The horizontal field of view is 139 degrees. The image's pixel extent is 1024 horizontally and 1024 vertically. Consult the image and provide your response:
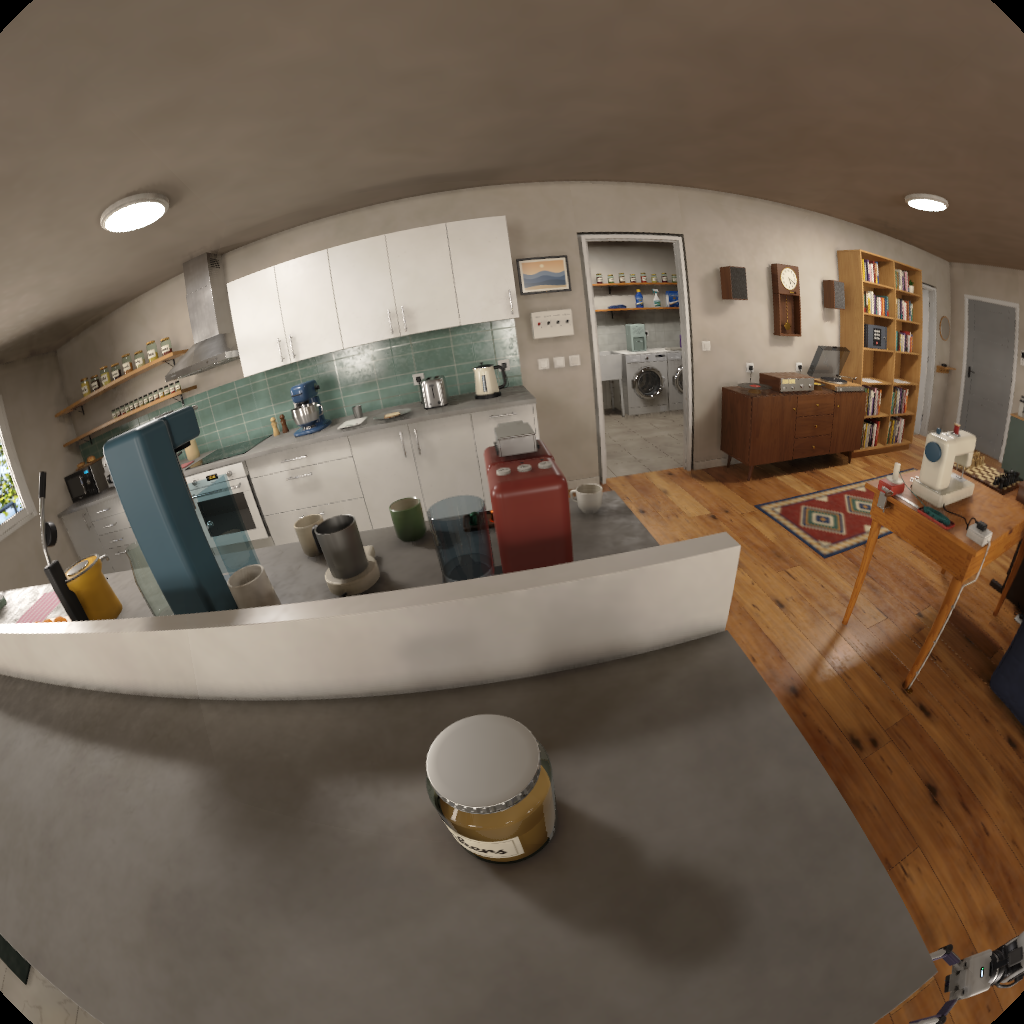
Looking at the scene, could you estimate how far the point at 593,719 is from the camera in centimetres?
51.1

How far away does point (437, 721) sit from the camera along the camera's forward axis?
0.538 meters

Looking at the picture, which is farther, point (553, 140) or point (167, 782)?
point (553, 140)

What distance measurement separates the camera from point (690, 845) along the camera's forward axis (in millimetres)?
324

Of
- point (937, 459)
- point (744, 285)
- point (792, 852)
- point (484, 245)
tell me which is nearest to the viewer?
point (792, 852)

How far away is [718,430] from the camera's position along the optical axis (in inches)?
134.31

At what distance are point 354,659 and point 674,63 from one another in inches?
84.23

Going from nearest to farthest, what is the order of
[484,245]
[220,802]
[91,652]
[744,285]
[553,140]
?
[220,802] → [91,652] → [553,140] → [484,245] → [744,285]

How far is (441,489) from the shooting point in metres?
2.749

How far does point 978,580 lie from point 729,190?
3.431 m

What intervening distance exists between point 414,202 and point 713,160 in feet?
6.871

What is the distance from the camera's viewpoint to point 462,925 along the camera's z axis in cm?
27.6

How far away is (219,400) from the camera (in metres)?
2.813

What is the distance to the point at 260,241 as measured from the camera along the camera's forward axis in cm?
235.1

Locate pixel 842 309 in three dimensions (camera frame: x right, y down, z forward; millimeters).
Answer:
(3140, -1924, 2823)

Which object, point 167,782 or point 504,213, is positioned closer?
point 167,782

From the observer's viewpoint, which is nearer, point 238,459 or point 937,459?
point 937,459

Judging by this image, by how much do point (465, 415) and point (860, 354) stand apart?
12.336ft

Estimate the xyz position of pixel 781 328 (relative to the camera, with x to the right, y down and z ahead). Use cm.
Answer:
(243.9, -166.1, 303.6)

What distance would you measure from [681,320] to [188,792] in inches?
148.83

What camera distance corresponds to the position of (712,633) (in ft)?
2.029

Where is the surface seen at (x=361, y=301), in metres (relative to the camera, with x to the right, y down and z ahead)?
(-0.984, -1.376, 2.410)

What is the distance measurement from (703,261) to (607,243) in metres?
2.771
